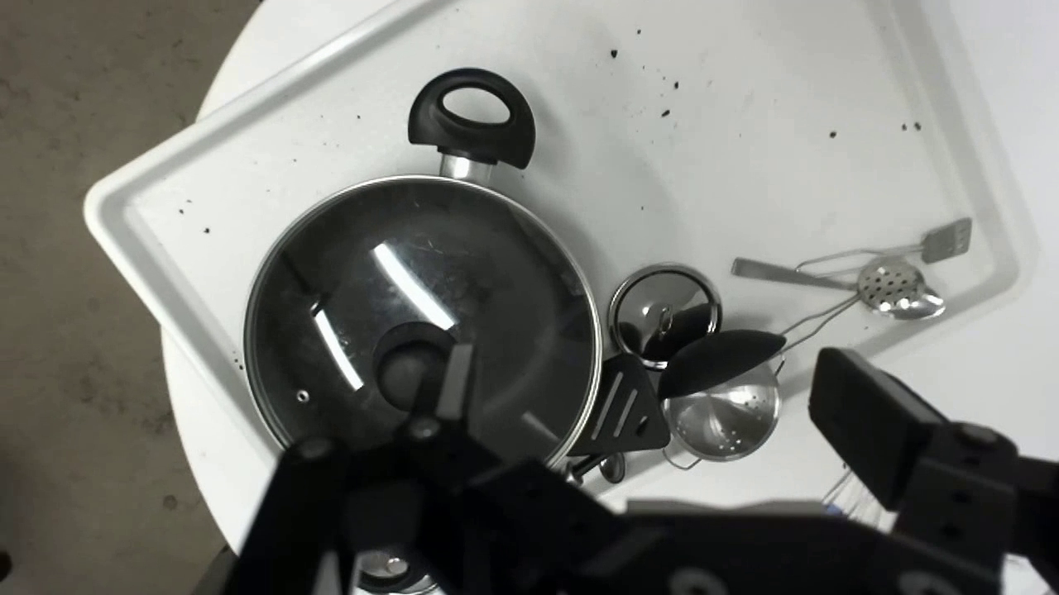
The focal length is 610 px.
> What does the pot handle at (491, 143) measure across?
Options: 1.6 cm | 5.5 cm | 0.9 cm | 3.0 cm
5.5 cm
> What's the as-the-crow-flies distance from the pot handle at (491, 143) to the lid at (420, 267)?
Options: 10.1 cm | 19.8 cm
10.1 cm
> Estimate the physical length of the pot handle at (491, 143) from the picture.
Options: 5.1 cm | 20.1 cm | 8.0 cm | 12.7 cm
8.0 cm
